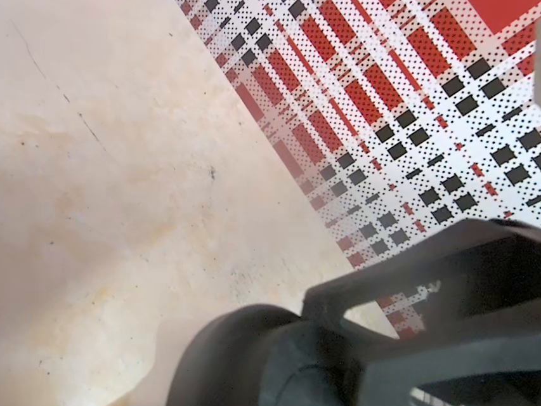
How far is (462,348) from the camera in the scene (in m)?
0.119

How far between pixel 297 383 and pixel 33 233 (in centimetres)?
23.7

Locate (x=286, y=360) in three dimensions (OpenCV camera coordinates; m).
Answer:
(0.003, 0.038, 0.114)

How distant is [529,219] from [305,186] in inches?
12.04

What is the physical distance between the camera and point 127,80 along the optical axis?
460 millimetres

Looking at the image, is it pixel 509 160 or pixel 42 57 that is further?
pixel 509 160

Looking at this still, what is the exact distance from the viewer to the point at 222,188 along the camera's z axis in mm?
510

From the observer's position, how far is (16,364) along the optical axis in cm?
22.3

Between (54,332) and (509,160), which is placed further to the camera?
(509,160)

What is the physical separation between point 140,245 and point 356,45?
0.488 meters

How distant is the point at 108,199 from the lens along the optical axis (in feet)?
1.144

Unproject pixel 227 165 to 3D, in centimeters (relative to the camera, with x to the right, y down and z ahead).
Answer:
(-5.9, -4.3, 54.5)

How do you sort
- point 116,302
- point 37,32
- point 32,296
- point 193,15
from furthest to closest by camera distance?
point 193,15 → point 37,32 → point 116,302 → point 32,296

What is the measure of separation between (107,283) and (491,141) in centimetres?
57.3

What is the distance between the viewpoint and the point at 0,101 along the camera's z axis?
12.02 inches

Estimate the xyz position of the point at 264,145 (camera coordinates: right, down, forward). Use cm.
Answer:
(-1.5, -8.1, 66.5)

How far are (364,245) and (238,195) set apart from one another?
31.1cm

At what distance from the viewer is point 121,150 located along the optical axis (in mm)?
395

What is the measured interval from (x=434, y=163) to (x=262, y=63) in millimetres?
304

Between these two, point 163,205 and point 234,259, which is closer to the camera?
point 163,205

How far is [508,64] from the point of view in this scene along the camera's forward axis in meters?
0.650

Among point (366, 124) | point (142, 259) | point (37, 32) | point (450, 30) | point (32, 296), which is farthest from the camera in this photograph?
point (366, 124)

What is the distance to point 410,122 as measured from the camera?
0.701 meters
